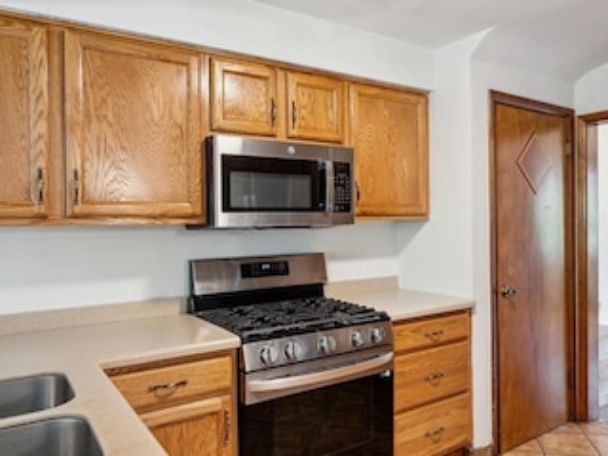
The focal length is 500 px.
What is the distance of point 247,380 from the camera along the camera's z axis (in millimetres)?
1916

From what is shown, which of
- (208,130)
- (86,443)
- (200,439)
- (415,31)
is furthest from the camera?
(415,31)

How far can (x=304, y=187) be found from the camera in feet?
7.90

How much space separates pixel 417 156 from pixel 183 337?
1662 millimetres

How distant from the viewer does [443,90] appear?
2886mm

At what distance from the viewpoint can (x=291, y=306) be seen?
250 cm

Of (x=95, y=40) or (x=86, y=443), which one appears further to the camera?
(x=95, y=40)

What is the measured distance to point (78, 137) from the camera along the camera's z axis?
6.43 ft

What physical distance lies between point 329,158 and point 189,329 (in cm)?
101

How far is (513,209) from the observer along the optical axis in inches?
115

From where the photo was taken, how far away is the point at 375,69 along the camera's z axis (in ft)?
8.80

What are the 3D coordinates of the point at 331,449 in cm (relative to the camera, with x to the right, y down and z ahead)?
(13, 94, 213)

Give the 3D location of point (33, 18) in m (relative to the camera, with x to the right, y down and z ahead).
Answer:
(-0.97, -0.76, 1.91)

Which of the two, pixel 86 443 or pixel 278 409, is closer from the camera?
pixel 86 443

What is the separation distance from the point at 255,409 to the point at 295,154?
1.11 m

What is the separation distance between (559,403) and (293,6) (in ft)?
9.50

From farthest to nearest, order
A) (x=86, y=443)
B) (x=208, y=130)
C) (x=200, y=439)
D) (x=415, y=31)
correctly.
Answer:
(x=415, y=31)
(x=208, y=130)
(x=200, y=439)
(x=86, y=443)

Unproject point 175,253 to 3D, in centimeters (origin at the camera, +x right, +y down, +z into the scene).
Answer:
(-60, 12, 244)

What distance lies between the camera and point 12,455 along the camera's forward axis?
1.17 meters

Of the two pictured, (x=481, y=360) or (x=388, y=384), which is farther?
(x=481, y=360)

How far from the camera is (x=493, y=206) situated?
2806 millimetres

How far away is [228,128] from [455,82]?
1354 mm

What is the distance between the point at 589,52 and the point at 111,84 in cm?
262
